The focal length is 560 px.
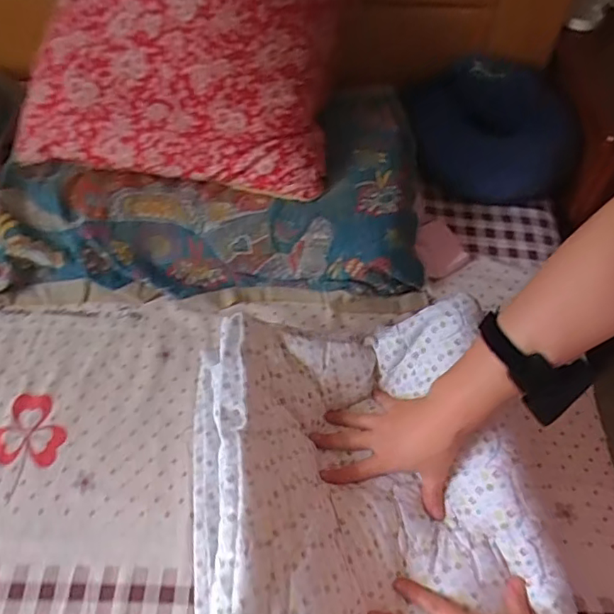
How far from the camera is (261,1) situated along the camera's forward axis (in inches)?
30.58

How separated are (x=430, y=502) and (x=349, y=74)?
0.645m

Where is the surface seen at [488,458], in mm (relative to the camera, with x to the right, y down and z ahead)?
(187, 156, 574)

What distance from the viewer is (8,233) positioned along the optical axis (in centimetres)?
78.5

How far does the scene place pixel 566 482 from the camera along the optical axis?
0.667 meters

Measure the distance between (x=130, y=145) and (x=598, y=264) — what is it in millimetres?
641

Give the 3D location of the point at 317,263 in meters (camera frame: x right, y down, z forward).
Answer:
(0.016, -0.062, 0.798)

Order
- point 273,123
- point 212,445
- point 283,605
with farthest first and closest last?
point 273,123 > point 212,445 > point 283,605

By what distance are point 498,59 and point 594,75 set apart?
0.163 m

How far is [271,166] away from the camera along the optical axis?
79.8 centimetres

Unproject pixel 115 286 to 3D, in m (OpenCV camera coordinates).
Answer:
(-0.280, -0.029, 0.814)

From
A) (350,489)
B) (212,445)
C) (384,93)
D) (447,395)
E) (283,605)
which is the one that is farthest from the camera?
(384,93)

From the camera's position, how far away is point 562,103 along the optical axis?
3.129 ft

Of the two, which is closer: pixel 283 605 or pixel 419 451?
pixel 283 605

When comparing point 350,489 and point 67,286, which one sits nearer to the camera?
point 350,489

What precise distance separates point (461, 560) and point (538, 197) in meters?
0.625

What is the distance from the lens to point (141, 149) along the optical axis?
31.87 inches

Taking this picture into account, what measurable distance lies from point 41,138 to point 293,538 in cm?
67.8

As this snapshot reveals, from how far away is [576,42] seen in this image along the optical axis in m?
0.956

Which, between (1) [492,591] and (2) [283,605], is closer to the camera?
(2) [283,605]

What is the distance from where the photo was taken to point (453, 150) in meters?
0.950

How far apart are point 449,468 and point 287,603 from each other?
212mm

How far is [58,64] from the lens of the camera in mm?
817
